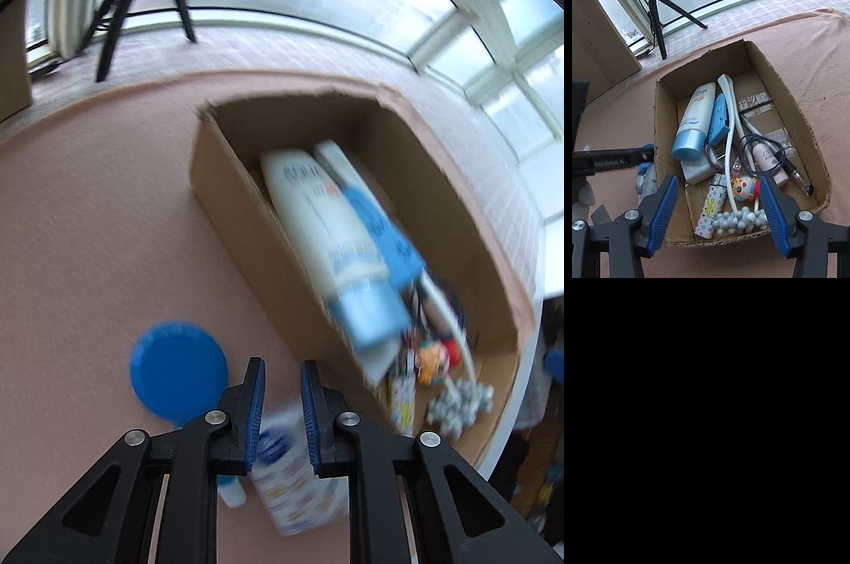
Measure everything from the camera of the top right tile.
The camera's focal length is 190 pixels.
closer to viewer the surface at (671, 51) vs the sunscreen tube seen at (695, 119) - the sunscreen tube seen at (695, 119)
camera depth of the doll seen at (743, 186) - 20.3 centimetres
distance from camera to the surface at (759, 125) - 26.0 centimetres
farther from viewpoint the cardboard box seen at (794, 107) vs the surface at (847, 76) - the surface at (847, 76)
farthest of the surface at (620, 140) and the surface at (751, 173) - the surface at (620, 140)
